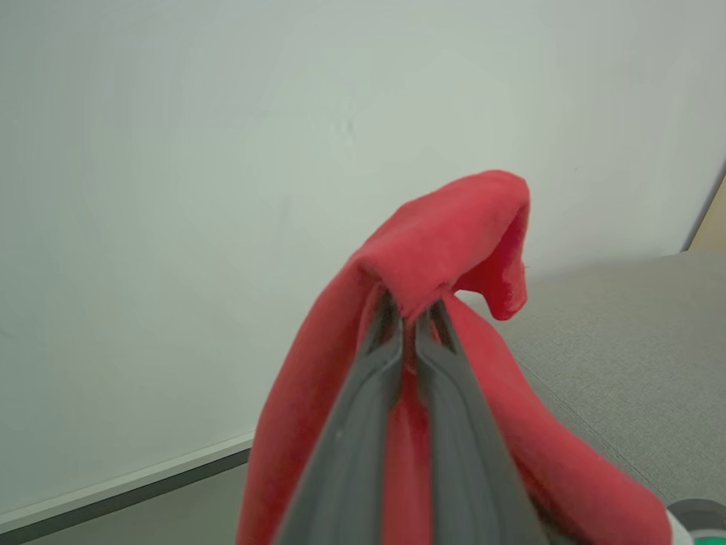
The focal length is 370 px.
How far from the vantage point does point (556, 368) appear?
48.3 centimetres

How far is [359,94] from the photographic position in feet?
1.645

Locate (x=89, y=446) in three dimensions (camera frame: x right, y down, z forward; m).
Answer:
(-0.389, 0.248, 0.540)

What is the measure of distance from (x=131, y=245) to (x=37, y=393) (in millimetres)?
229

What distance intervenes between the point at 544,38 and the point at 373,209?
1.298 ft

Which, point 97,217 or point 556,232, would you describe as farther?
point 556,232

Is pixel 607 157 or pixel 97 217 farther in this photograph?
pixel 607 157

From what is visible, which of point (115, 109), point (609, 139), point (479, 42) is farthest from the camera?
point (609, 139)

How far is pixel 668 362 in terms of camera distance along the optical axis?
463 mm

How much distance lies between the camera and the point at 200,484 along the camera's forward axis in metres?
0.636

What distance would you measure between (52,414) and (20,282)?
0.192 meters

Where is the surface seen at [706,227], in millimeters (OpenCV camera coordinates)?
(1047, -142, 992)

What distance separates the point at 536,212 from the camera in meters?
0.739

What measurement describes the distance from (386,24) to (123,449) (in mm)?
706

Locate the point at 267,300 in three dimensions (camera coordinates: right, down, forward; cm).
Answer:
(-14.2, 4.3, 57.1)

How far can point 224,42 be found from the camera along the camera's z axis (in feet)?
1.364

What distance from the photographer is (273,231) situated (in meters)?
0.530

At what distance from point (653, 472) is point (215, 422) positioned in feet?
2.050

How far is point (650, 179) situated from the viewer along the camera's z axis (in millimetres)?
862

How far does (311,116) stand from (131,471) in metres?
0.601

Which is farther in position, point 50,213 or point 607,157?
point 607,157

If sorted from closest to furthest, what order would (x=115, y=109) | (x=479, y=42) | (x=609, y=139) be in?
(x=115, y=109), (x=479, y=42), (x=609, y=139)

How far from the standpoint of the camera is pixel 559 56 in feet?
1.971
